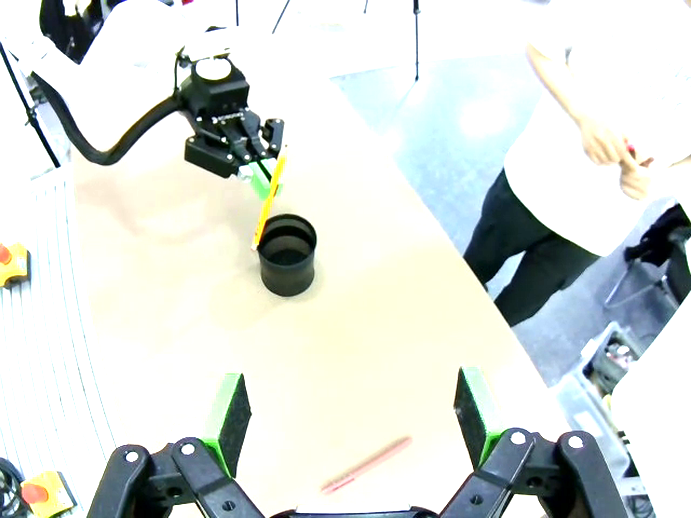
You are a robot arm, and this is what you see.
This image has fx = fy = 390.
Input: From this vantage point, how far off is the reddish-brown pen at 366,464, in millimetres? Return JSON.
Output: {"answer_mm": 482}
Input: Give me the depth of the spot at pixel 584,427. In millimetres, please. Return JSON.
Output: {"answer_mm": 1341}
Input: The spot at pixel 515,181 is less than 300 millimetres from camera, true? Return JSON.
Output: {"answer": false}
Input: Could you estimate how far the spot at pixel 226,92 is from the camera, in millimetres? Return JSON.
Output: {"answer_mm": 396}
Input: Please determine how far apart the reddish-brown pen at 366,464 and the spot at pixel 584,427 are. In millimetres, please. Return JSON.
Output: {"answer_mm": 1365}
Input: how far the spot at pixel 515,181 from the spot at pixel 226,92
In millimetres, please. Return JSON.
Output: {"answer_mm": 656}
